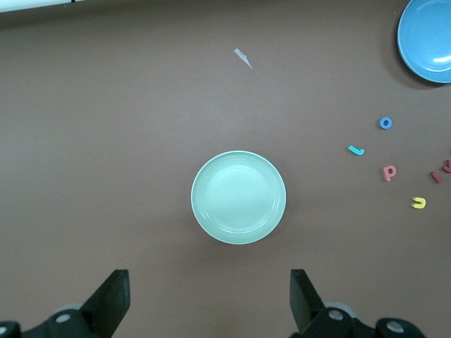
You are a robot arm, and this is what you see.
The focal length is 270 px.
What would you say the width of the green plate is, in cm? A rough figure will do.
I'd say 20 centimetres.
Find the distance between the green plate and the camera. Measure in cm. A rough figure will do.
The camera is 59 centimetres from the green plate.
